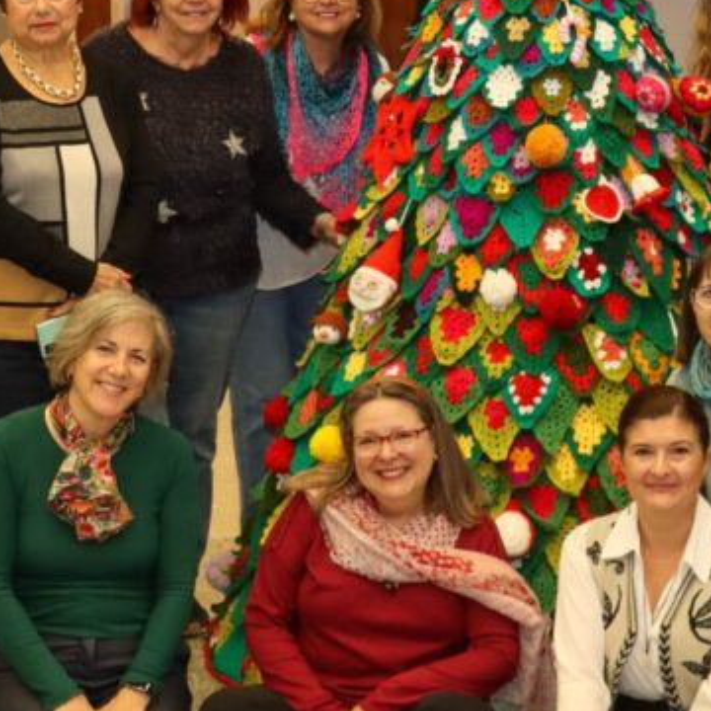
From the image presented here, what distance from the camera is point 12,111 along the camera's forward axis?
13.4ft

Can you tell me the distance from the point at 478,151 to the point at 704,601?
92 centimetres

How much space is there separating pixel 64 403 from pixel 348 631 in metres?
0.60

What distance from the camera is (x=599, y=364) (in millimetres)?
4038

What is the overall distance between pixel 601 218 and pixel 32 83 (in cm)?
105

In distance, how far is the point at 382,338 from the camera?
13.7 ft

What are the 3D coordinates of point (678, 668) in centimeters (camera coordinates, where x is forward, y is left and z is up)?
(360, -51, -49)

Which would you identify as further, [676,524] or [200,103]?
[200,103]

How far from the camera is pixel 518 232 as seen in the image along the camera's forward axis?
400 centimetres

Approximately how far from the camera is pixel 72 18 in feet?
13.5

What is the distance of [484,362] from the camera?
404 centimetres

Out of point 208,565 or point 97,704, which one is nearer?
point 97,704

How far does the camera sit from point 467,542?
12.4 ft

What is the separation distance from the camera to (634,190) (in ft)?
13.2

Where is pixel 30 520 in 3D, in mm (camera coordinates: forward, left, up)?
(3765, 534, -270)

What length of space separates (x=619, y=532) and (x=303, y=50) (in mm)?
1584

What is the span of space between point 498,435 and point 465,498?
0.91 feet

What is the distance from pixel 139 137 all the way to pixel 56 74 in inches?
7.7

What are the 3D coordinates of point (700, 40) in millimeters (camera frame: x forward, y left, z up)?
(4702, -715, 653)

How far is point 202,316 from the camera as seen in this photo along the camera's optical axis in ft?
14.8
